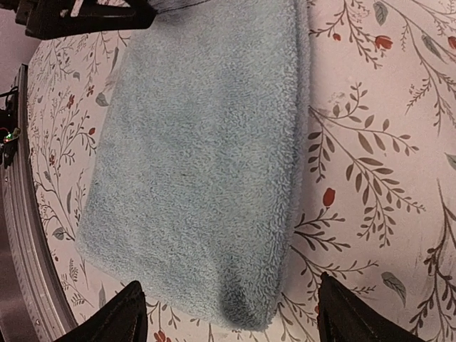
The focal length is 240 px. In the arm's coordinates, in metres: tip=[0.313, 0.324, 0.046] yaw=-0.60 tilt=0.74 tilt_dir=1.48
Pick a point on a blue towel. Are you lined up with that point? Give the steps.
Blue towel: pixel (189, 214)
Going straight down, the gripper lands at: (245, 283)
Error right in the image ≈ -0.036 m
Error up in the image ≈ 0.035 m
Image right, in the arm's axes = (cos(yaw), sin(yaw)) = (cos(-0.60), sin(-0.60)) = (0.825, -0.565)
Image up, in the arm's axes = (-sin(yaw), cos(yaw)) = (0.565, 0.825)
Move = error right * image right + error up * image up = -0.036 * (0.825, -0.565) + 0.035 * (0.565, 0.825) = (-0.010, 0.049) m
New position = tip + move = (0.313, 0.324) + (-0.010, 0.049) = (0.303, 0.373) m
Length of the move = sqrt((-0.010)^2 + 0.049^2) = 0.050 m
Lined up (within 0.02 m)? 0.050 >= 0.02, so no
